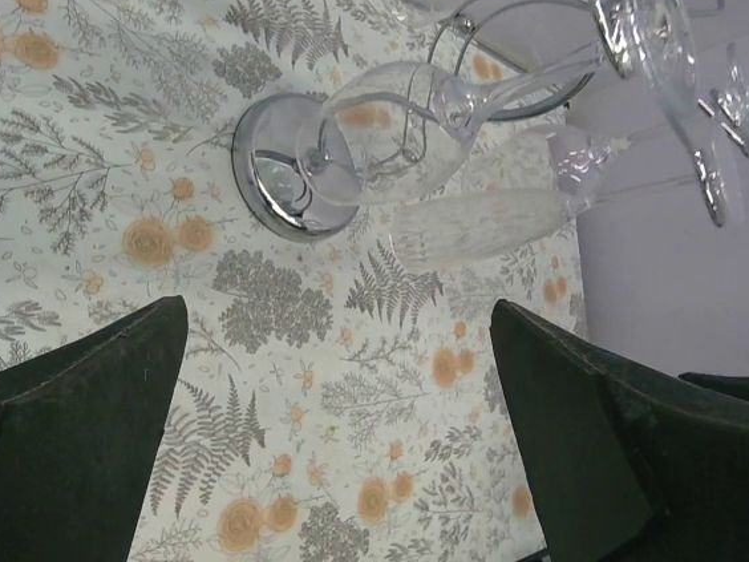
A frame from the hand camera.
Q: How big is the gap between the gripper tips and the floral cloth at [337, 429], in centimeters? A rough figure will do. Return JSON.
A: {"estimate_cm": 38}
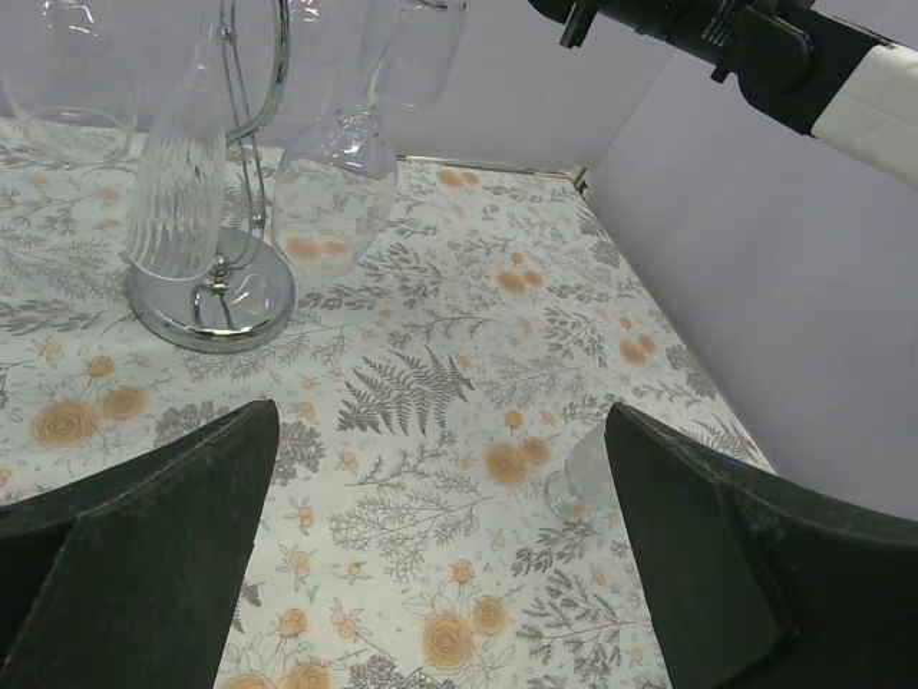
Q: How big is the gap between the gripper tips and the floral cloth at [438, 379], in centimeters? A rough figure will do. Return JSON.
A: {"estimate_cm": 42}
